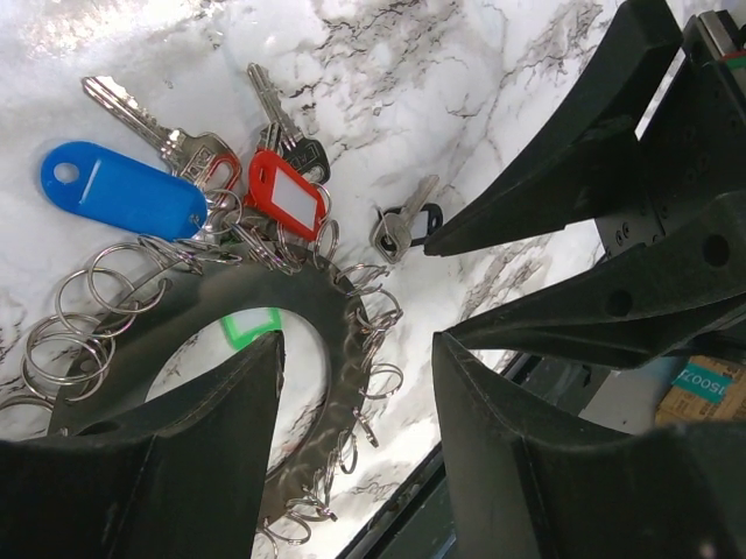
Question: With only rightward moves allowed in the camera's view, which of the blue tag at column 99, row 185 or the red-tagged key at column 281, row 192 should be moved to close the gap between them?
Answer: The blue tag

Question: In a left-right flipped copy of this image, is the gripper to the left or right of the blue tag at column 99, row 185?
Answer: Left

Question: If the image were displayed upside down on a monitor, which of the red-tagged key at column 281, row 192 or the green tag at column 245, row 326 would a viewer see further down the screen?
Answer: The red-tagged key

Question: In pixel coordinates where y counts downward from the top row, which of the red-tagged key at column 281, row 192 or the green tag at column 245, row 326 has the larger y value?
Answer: The green tag

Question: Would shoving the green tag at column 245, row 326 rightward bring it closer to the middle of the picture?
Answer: Yes

